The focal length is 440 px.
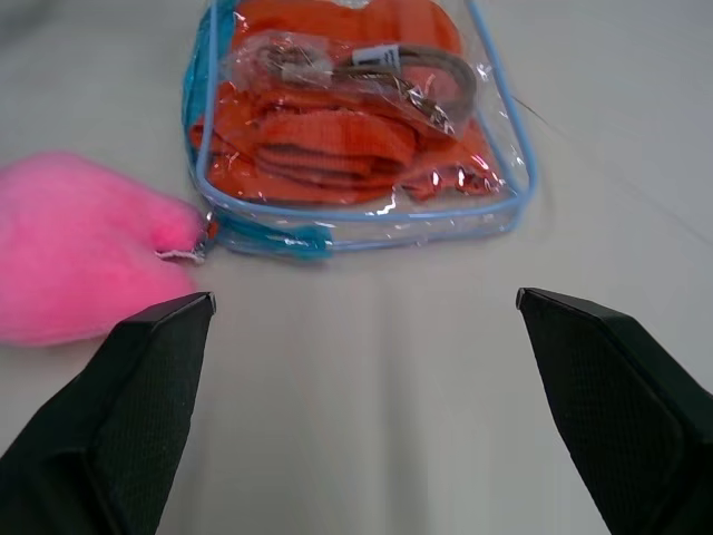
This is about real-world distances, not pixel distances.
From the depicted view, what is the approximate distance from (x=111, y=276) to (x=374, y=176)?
136 mm

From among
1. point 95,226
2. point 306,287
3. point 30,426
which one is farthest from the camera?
point 306,287

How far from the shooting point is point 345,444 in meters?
0.196

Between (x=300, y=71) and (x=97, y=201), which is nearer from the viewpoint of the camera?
(x=97, y=201)

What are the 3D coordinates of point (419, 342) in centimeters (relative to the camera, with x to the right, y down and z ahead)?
(3.5, 3.8, 22.0)

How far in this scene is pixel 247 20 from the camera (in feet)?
0.929

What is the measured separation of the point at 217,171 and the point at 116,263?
0.072m

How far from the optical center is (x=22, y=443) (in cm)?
5.5

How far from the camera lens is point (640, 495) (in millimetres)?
63

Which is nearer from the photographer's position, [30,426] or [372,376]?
[30,426]

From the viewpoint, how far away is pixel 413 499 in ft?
0.598

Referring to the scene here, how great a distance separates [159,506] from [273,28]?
280mm

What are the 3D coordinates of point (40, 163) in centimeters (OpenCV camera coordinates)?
(-12.9, -4.4, 18.2)

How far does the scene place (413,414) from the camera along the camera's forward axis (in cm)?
20.2

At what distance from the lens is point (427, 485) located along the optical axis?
185mm

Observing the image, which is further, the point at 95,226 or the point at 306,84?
the point at 306,84

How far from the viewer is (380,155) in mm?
235

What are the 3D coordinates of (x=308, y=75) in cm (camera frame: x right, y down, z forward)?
(-2.4, -10.8, 24.7)

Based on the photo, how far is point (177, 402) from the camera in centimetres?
8.0

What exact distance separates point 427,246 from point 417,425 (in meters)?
0.099

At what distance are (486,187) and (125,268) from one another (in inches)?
7.76

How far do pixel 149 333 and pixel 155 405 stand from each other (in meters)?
0.011

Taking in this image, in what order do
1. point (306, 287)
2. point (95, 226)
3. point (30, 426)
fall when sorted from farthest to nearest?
point (306, 287) → point (95, 226) → point (30, 426)
